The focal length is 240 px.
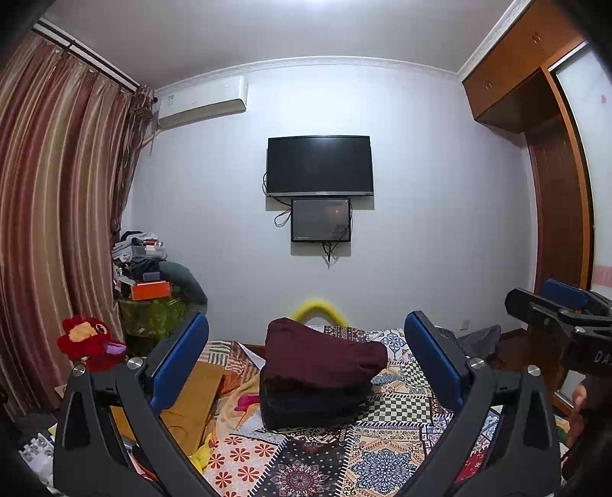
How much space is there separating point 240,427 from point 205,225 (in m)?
1.471

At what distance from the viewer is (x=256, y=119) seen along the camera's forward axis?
157.8cm

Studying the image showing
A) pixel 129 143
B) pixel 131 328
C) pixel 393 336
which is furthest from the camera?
pixel 129 143

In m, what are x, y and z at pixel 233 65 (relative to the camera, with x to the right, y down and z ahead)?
(-0.642, -1.563, 1.512)

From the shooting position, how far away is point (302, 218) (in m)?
1.520

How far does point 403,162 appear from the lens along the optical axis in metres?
1.530

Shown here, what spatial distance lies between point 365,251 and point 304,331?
106.5cm

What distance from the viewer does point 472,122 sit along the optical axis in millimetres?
1471

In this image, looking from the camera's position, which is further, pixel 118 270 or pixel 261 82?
pixel 261 82

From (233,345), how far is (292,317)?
24.74 inches

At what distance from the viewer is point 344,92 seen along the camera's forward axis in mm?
1528

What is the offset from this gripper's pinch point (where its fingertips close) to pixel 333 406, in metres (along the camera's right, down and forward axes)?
(0.058, 0.325, 0.300)

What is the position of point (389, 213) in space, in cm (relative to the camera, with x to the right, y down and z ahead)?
(57.5, -22.6, 155.5)

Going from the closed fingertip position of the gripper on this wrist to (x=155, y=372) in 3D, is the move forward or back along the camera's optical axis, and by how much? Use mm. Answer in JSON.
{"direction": "back", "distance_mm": 63}

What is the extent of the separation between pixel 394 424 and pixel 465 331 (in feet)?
5.366

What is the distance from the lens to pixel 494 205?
1.489m

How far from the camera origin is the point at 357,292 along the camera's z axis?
5.234ft

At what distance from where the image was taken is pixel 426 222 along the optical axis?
154.0 cm

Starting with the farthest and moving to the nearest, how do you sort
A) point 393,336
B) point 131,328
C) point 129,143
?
point 129,143 > point 131,328 > point 393,336

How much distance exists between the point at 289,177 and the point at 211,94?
972 mm

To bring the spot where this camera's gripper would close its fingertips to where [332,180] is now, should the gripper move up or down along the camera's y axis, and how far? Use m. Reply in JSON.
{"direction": "up", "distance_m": 0.465}

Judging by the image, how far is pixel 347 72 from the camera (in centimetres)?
151.7

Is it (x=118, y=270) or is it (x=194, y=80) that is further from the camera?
(x=194, y=80)

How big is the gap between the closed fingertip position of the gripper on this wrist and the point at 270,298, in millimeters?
1560

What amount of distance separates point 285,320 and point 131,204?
192.7cm

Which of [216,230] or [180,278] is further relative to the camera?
[216,230]

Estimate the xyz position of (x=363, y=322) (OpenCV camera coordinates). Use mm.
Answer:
(410, 557, 1603)
